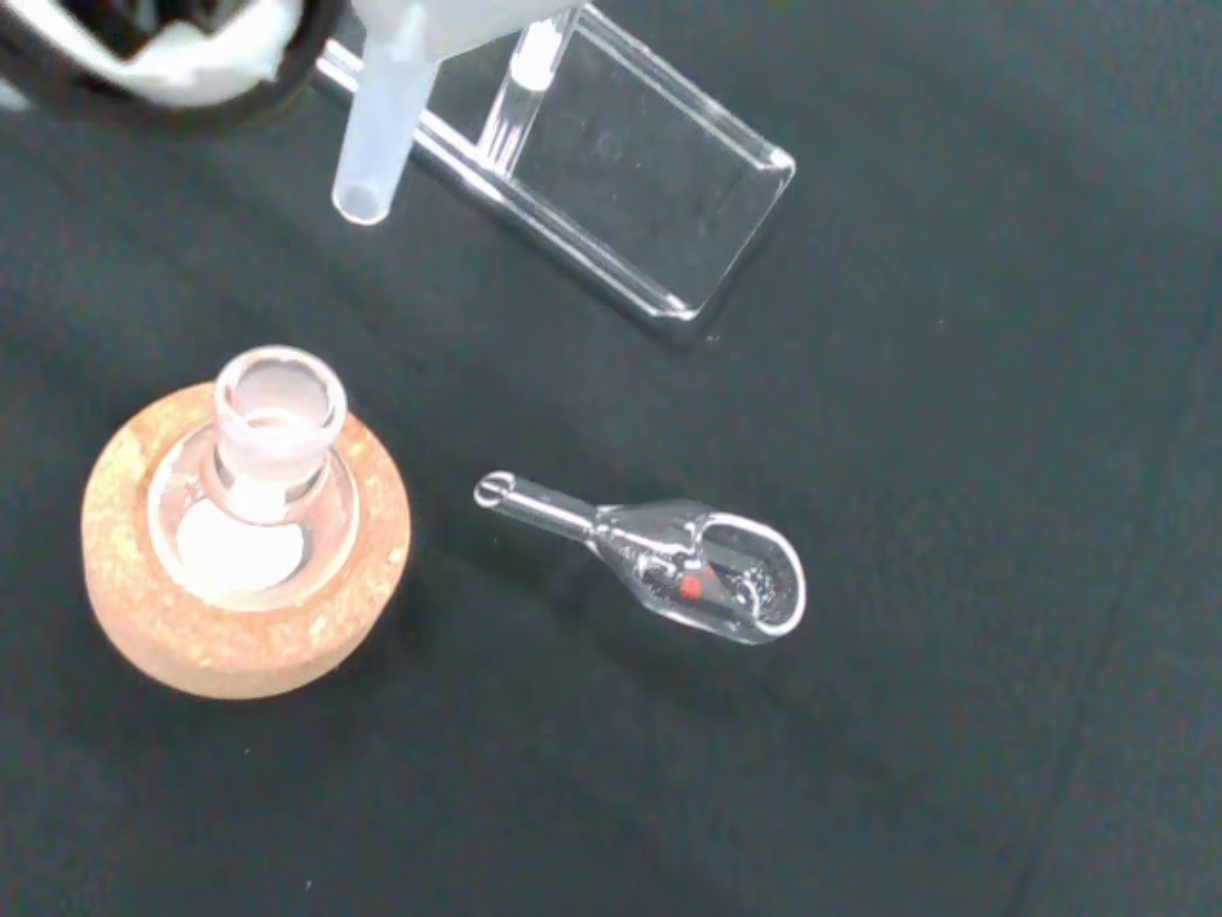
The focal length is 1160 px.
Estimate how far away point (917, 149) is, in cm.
49.7
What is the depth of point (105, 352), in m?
0.331
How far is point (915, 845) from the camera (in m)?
0.360
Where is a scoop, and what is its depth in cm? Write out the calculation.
Position in the image: (671, 554)
Edge pixels: (476, 489), (805, 602)
Size in the image = √((805 − 476)² + (602 − 489)²) = 348 px
Physical size ≈ 10.9 cm
Depth = focal length × physical size ÷ size in the image = 1160 × 10.9 ÷ 348 = 36.3 cm
